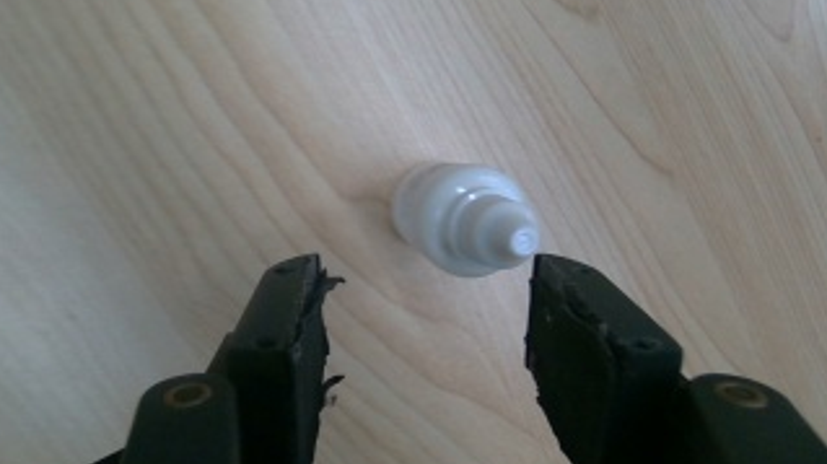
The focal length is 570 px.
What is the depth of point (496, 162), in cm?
19.7
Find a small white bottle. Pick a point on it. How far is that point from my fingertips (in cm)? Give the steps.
Where the fingertips would meet: at (427, 302), depth ≈ 11.2 cm
Small white bottle: at (462, 211), depth ≈ 13.8 cm
Ahead = object depth - fingertip depth = 13.8 - 11.2 = 2.6 cm
Right of the fingertips ≈ 1.1 cm
Down from the fingertips ≈ -2.1 cm
Distance = √(ahead² + right² + down²) = √(2.6² + 1.1² + (-2.1)²) = 3.5 cm
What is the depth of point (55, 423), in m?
0.193
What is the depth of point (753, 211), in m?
0.216
